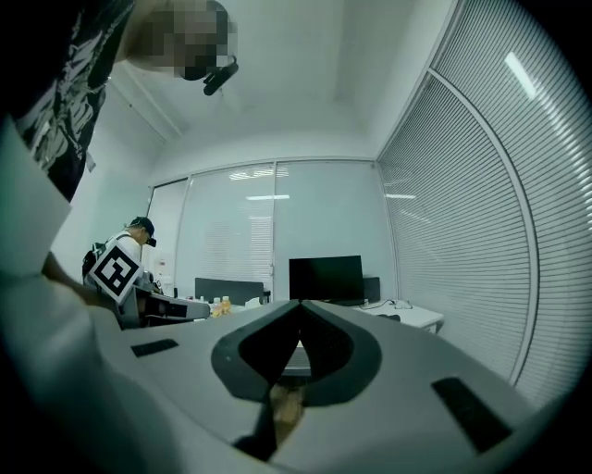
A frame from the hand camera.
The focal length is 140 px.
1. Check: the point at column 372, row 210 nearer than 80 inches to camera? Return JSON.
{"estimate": true}
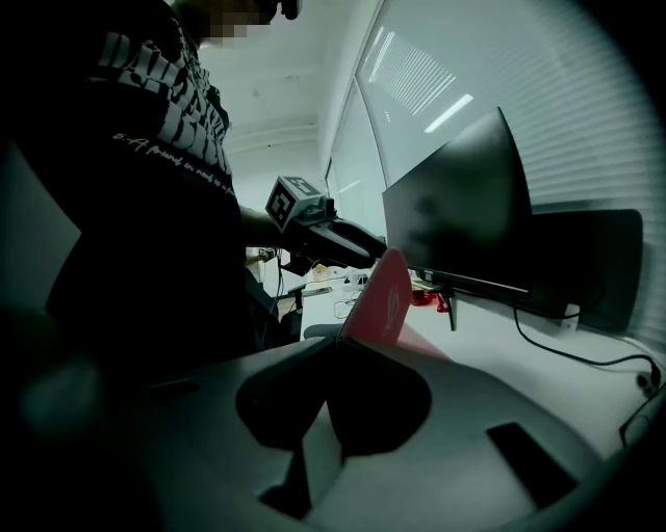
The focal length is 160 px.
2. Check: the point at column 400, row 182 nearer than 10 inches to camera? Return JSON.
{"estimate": false}
